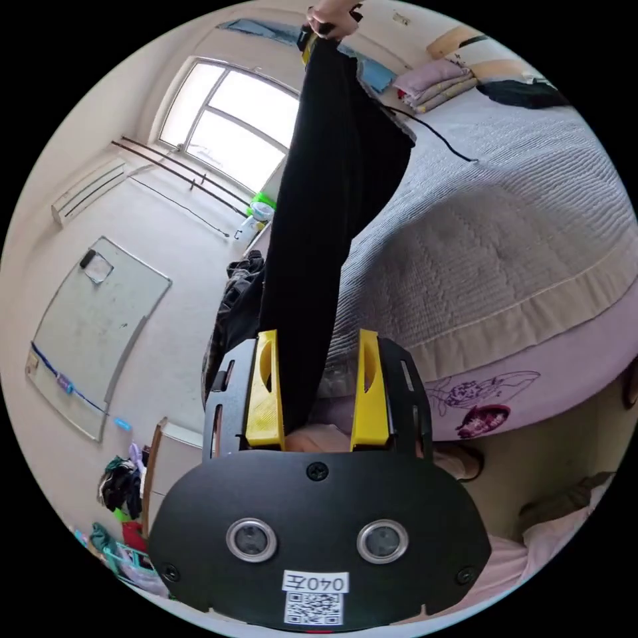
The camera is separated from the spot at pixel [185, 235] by 133.3 cm.
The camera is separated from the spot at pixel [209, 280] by 139.6 cm.
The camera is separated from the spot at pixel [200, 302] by 129.6 cm.
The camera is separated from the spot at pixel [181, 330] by 113.4 cm.
